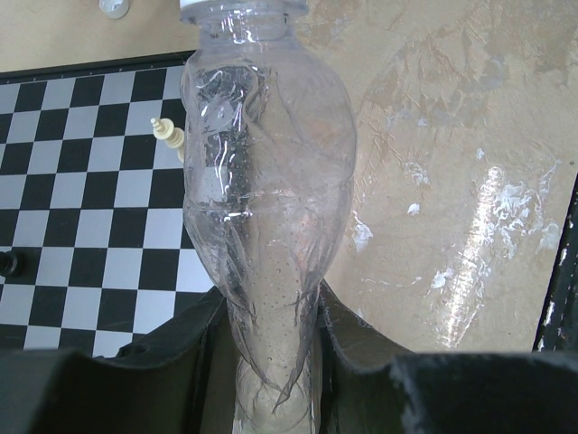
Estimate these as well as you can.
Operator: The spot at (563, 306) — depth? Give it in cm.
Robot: About 24.7 cm.
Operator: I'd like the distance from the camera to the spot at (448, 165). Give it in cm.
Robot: Its depth is about 28.8 cm.
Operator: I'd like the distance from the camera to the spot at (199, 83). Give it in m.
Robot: About 0.082 m from the camera.
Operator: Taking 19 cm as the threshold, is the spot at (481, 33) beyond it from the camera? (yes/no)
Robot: yes
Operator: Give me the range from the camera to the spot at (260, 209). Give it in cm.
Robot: The camera is 7.9 cm from the spot at (260, 209).
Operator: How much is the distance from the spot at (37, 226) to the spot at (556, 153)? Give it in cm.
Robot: The distance is about 45.8 cm.
